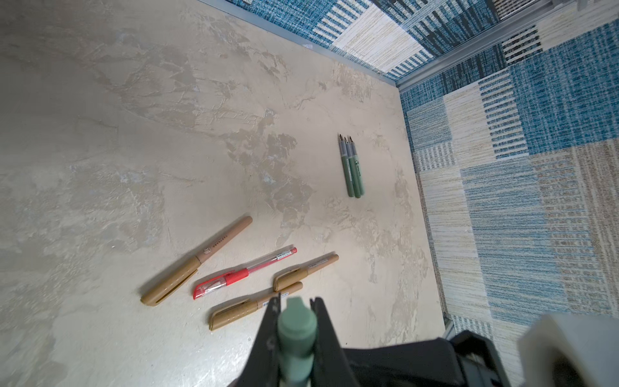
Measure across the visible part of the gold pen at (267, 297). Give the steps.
Actual size ≈ 13.4 cm
Endpoints: (209, 323), (301, 283)
Size in the image = sqrt((301 - 209)^2 + (323 - 283)^2) = 100 px
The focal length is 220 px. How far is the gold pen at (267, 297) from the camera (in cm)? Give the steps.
Distance from the camera = focal length * actual size / size in the image = 220 * 13.4 / 100 = 29.5 cm
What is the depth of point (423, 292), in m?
0.589
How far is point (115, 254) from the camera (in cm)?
20.9
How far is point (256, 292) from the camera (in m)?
0.291
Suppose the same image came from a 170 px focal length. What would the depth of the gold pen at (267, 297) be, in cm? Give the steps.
Distance from the camera = focal length * actual size / size in the image = 170 * 13.4 / 100 = 22.8 cm
